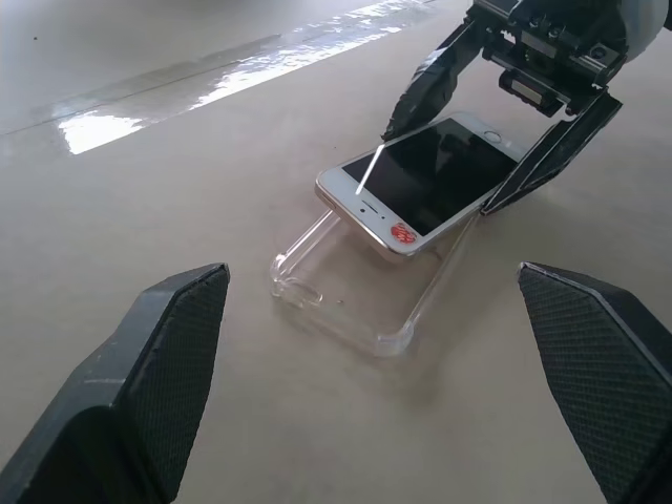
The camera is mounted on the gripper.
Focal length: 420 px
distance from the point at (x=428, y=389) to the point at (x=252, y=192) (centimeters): 12.2
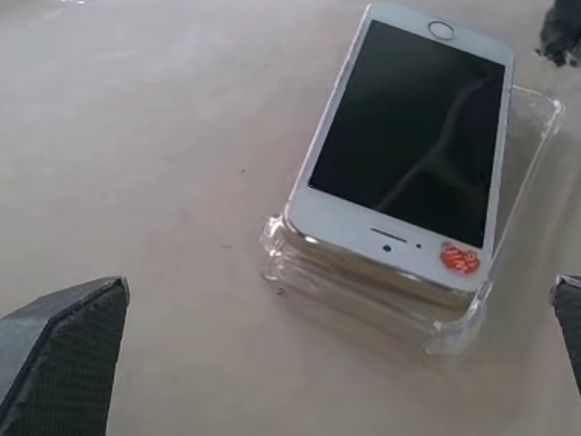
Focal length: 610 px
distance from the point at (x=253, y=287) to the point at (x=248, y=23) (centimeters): 13.3
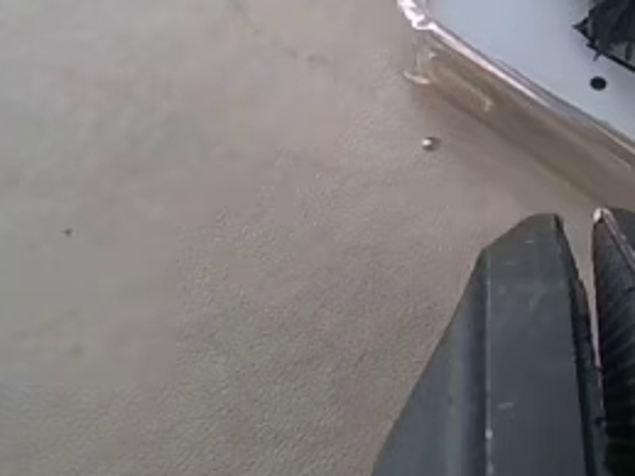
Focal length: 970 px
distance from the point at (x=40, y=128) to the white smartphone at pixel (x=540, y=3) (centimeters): 6.6
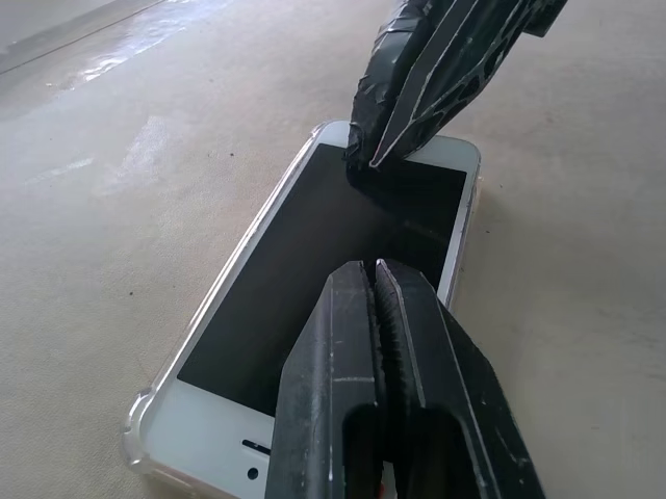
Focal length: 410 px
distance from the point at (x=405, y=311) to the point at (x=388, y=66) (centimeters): 7.4
